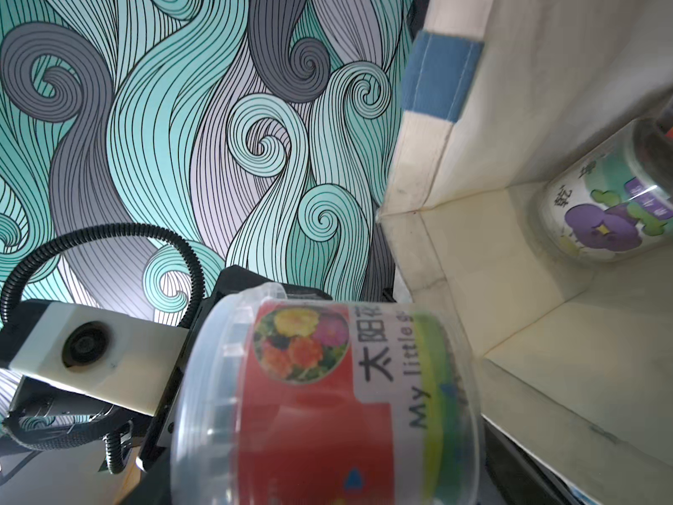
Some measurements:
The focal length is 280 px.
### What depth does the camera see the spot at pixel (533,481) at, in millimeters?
~64 millimeters

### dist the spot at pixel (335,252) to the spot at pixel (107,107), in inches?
~22.3 inches

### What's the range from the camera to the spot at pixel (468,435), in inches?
~2.8 inches

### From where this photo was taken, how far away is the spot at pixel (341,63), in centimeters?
~64.8 centimeters

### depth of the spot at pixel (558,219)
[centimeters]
~25.2 centimeters

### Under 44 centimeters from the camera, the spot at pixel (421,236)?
yes

